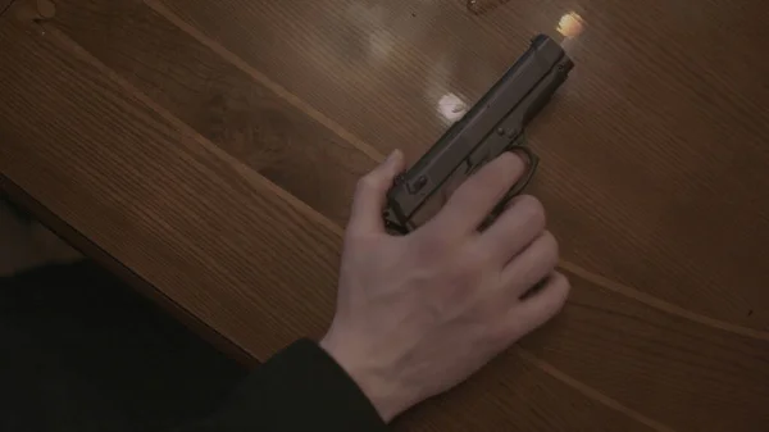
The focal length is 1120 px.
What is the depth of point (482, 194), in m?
0.745
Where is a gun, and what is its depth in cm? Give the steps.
Location: (481, 137)
Edge pixels: (391, 232), (563, 50)
Size in pixels = √((563 - 391)² + (232 - 50)²) = 250 px
Actual size ≈ 17.0 cm
Distance = focal length × actual size / size in pixels = 1120 × 17.0 / 250 = 76.2 cm
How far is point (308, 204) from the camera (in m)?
0.780
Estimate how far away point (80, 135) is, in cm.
77.9
